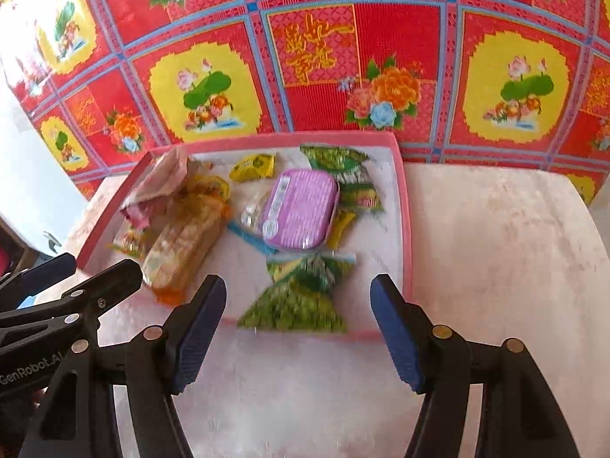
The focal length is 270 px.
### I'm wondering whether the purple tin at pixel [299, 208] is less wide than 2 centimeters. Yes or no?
no

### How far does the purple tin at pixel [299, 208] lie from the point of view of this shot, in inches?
7.0 inches or so.

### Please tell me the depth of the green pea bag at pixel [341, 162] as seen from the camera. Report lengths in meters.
Its depth is about 0.209 meters.

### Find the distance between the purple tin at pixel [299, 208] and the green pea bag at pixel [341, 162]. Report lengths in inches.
The distance is about 2.3 inches.

